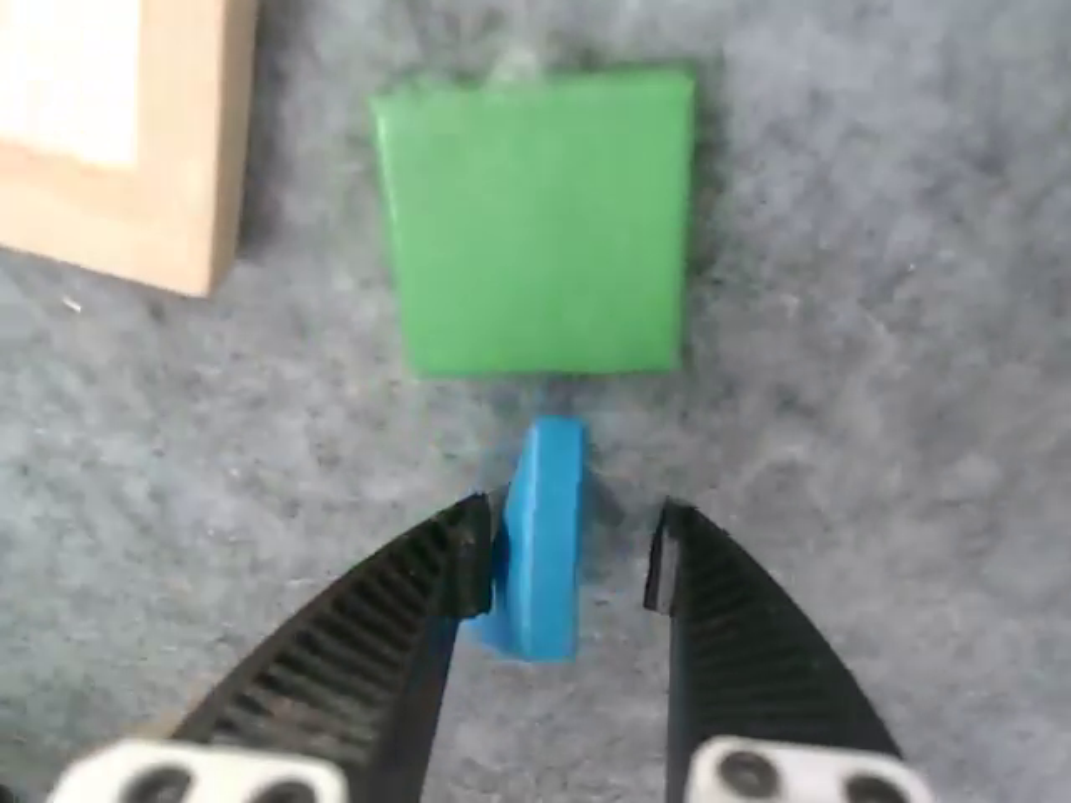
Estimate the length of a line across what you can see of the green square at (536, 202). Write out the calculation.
Actual size ≈ 4.1 cm
Edges: (532, 82), (543, 372)
Apparent size = √((543 − 532)² + (372 − 82)²) = 290 px
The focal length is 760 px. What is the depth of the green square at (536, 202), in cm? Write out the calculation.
Depth = focal length × actual size ÷ apparent size = 760 × 4.1 ÷ 290 = 10.7 cm
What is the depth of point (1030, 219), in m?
0.107
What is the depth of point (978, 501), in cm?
13.2
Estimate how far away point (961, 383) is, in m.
0.121
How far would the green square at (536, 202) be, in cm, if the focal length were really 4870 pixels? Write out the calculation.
Depth = focal length × actual size ÷ apparent size = 4870 × 4.1 ÷ 290 = 68.9 cm
